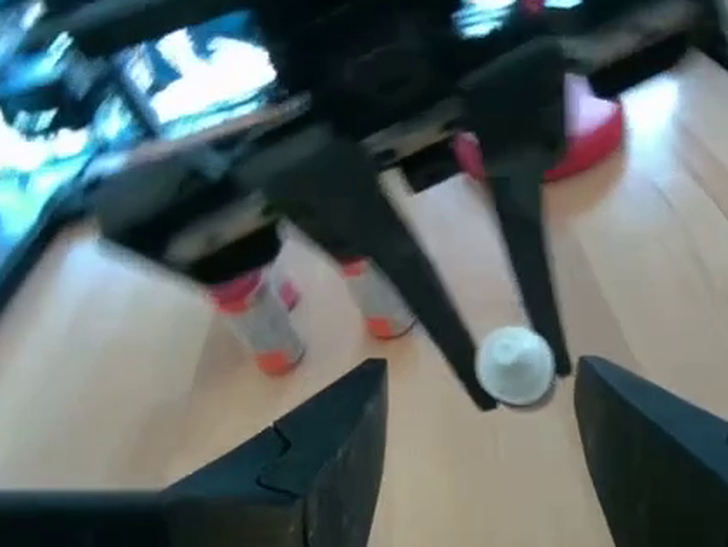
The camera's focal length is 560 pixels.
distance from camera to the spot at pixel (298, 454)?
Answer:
6.9 cm.
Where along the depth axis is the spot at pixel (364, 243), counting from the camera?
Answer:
14.8 cm.
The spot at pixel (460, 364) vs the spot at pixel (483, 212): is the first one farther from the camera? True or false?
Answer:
False.
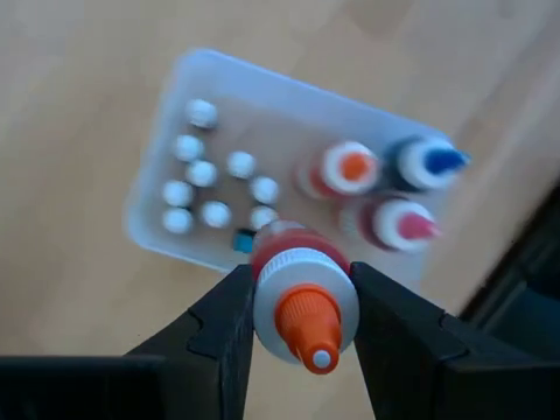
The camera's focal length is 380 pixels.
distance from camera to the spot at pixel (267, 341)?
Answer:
9.4 cm.
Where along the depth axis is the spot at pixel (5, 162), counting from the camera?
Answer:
27.0 cm.
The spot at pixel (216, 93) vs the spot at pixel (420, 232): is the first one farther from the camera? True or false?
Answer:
True.
